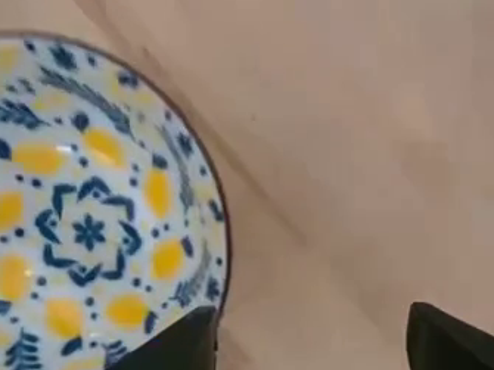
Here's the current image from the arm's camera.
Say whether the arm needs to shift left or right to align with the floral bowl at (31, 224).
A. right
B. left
B
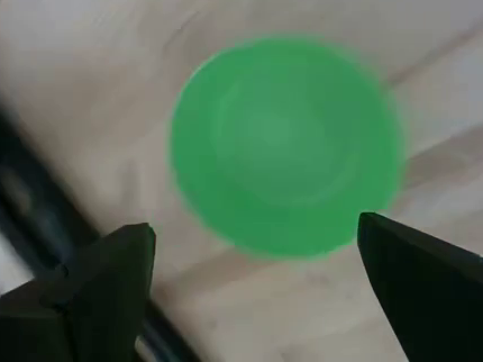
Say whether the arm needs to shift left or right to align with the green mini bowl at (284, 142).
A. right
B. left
A
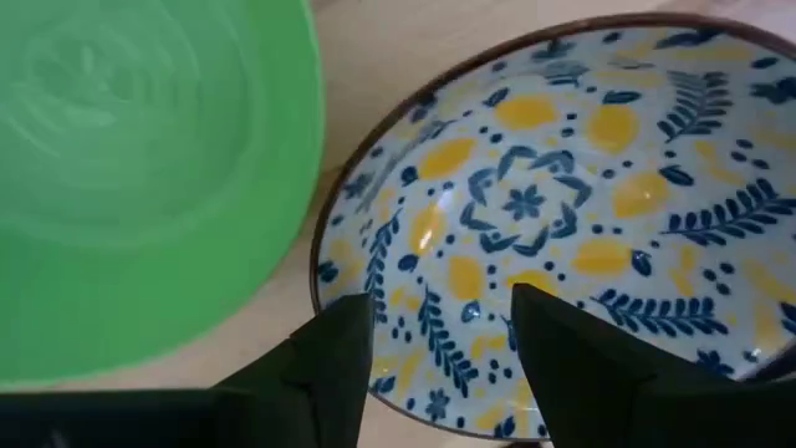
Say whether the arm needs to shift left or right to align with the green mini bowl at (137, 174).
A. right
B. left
B
